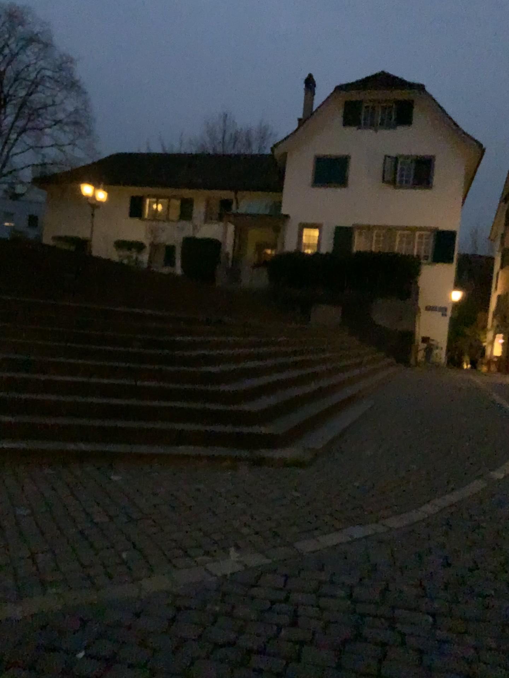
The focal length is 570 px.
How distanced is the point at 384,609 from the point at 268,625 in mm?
593

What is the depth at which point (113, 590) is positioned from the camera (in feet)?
8.86

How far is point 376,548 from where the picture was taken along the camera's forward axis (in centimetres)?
343

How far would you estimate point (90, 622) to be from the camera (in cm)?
242

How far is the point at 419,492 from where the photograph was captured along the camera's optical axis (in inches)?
181

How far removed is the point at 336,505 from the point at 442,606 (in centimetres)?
140

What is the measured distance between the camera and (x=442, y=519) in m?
4.09

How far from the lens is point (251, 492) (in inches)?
166

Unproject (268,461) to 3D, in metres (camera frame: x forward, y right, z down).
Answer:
(4.99, 0.13, 1.14)

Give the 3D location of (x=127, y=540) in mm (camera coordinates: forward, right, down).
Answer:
(3252, -725, 1200)

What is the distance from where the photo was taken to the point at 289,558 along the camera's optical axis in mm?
3188

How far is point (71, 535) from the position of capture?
128 inches

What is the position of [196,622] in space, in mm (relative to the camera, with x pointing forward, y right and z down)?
(2482, -251, 1276)

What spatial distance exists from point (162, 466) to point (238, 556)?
1.60 m

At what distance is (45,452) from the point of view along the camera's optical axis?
4578mm
